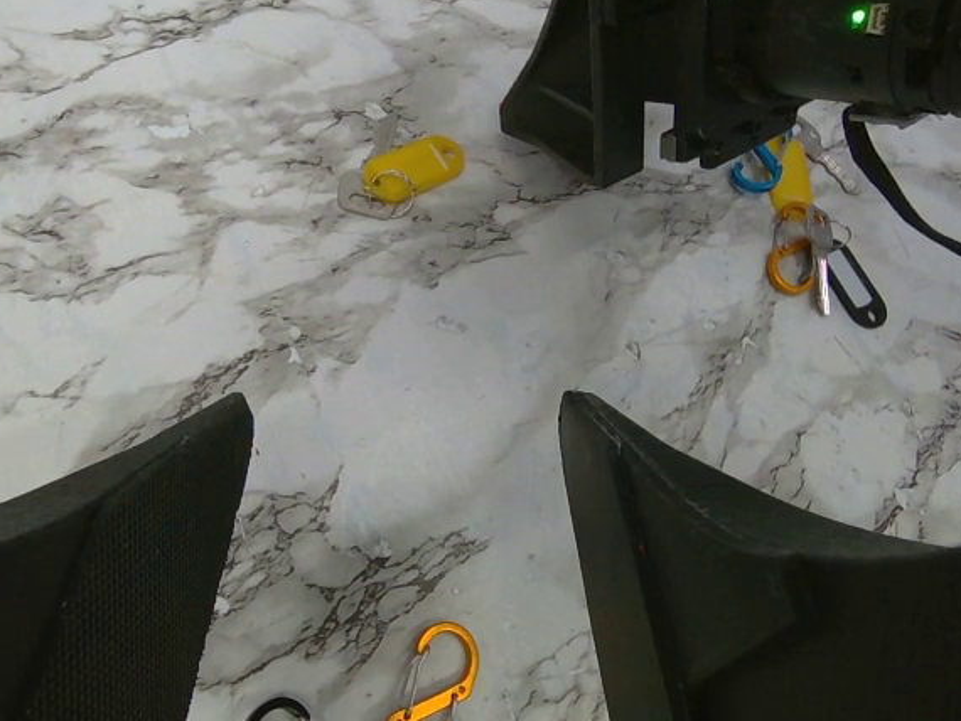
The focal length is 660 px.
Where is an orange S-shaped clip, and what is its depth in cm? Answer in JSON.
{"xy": [459, 691], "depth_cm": 21.3}
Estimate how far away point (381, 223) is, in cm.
27.2
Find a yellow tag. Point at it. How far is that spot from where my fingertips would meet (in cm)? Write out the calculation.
Where the fingertips would meet: pixel (405, 407), depth ≈ 14.9 cm
Yellow tag: pixel (425, 164), depth ≈ 28.2 cm
Ahead = object depth - fingertip depth = 28.2 - 14.9 = 13.3 cm
Right of the fingertips ≈ 0.2 cm
Down from the fingertips ≈ -8.7 cm
Total distance = √(ahead² + right² + down²) = √(13.3² + 0.2² + (-8.7)²) = 15.9 cm
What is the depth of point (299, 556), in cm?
21.8
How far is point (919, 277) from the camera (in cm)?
33.2
